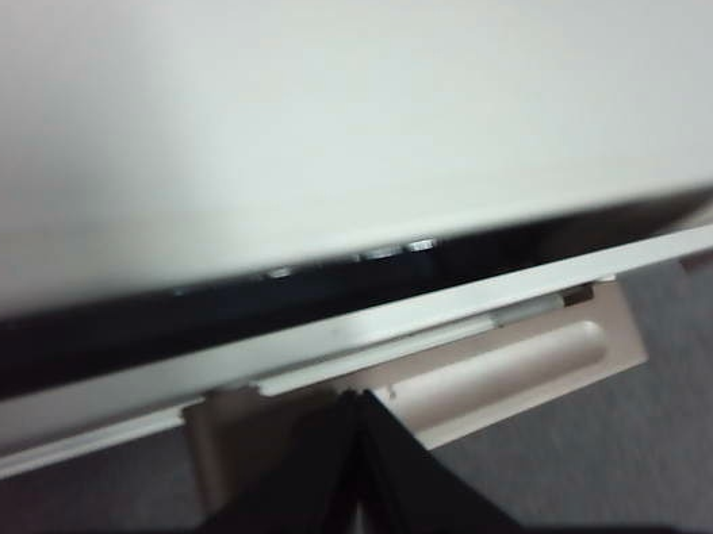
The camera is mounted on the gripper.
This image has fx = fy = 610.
- Find the real distance, not the image one, between the spot at column 259, row 511 and the handle seen at column 509, row 369. Report lengths in centimetres. Answer in a sentence.
- Measured point to point, the spot at column 259, row 511 and the handle seen at column 509, row 369 are 8.1 centimetres apart.
- Estimate the real-world distance between the spot at column 383, row 18 and the spot at column 383, row 57. Report lengths in centimetres. Answer in a sentence.
- The segment joining the spot at column 383, row 18 and the spot at column 383, row 57 has a length of 1.4 centimetres.
- The handle seen at column 509, row 369: less than 7 centimetres from camera? Write 1 for yes and 0 for no.
- 0
- What's the camera's distance to the spot at column 383, row 18? Report lengths in centimetres. Answer in a sentence.
- The distance from the camera to the spot at column 383, row 18 comes out to 17.0 centimetres.
- Estimate how far from the lens the spot at column 606, row 467 is. Report lengths in centimetres. Answer in a sentence.
- In this image, the depth of the spot at column 606, row 467 is roughly 39.1 centimetres.
